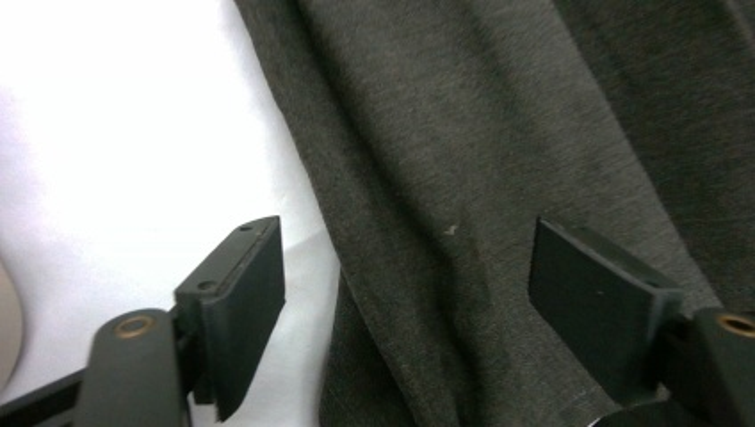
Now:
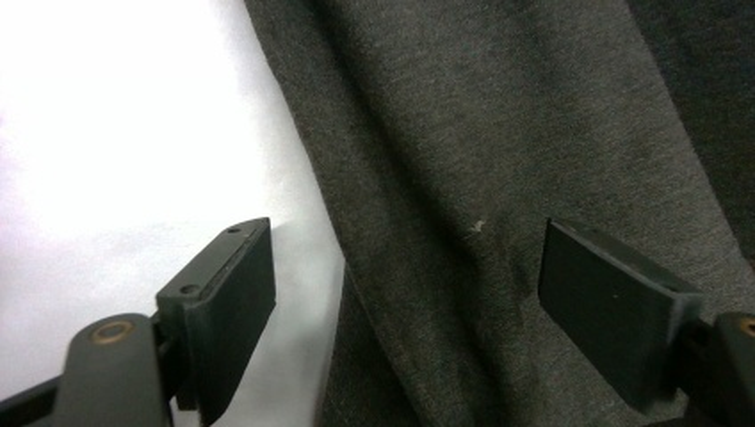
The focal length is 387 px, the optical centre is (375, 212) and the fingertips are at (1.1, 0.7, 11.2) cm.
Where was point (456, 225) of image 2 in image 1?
[433, 230]
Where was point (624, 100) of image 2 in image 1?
[575, 123]
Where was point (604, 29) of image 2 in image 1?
[554, 64]
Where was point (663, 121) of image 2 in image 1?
[610, 140]
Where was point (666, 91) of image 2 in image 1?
[612, 115]
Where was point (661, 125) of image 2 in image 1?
[609, 143]
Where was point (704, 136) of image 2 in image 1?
[650, 152]
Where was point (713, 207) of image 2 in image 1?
[659, 213]
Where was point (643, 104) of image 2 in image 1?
[592, 126]
